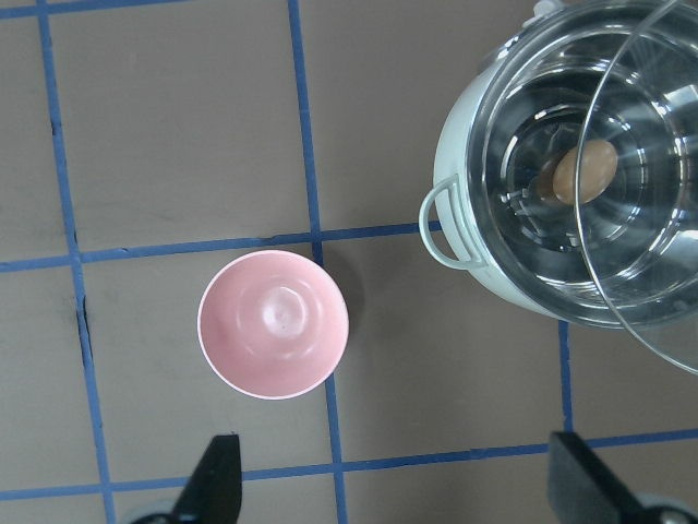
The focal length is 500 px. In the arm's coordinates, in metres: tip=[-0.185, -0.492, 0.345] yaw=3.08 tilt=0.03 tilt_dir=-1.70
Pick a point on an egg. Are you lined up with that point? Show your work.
Egg: pixel (600, 157)
Spot straight below the gripper: (364, 296)
Gap right in the picture ≈ 0.195 m
Gap up in the picture ≈ 0.123 m
Picture right, in the arm's axes = (cos(yaw), sin(yaw)) = (cos(3.08), sin(3.08)) = (-0.998, 0.062)
Picture up, in the arm's axes = (-sin(yaw), cos(yaw)) = (-0.062, -0.998)
Move = gap right · picture right + gap up · picture up = 0.195 · (-0.998, 0.062) + 0.123 · (-0.062, -0.998) = (-0.202, -0.111) m
Goal = tip + move = (-0.185, -0.492) + (-0.202, -0.111) = (-0.387, -0.603) m
Length of the move = √((-0.202)² + (-0.111)²) = 0.230 m
Lined up (within 0.02 m)? 0.230 ≥ 0.02, so no
